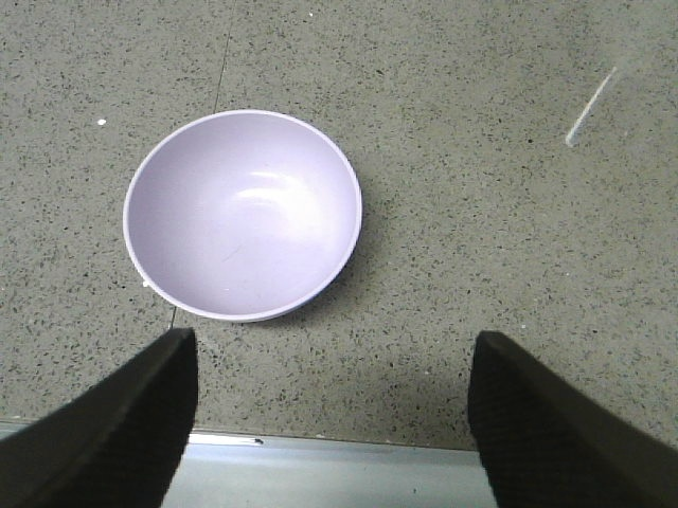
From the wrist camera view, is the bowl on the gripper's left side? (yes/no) Yes
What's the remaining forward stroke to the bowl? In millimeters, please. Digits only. 229
